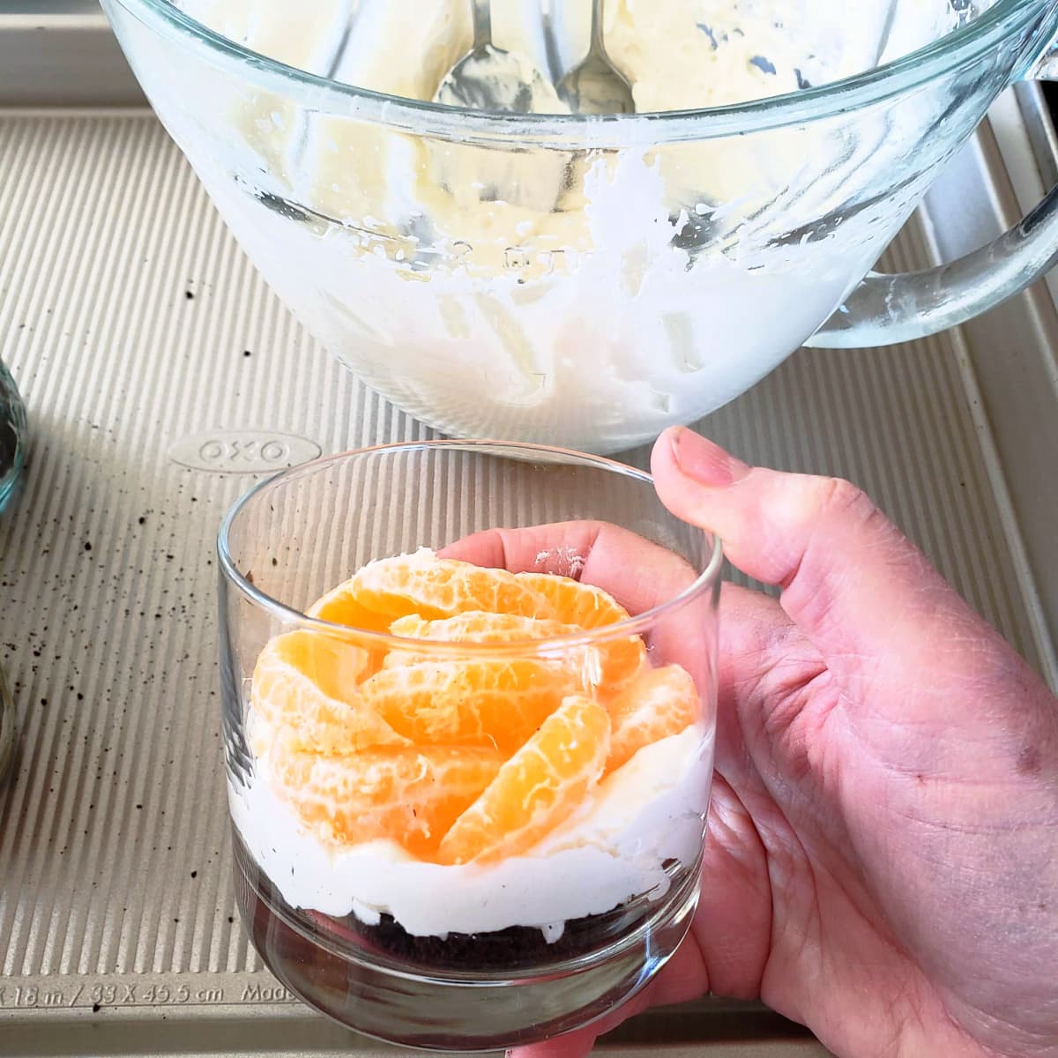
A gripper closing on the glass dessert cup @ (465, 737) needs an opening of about 3.2 inches.
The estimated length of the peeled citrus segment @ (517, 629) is 1.7 inches.
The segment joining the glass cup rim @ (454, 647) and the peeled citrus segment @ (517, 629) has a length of 1.4 inches.
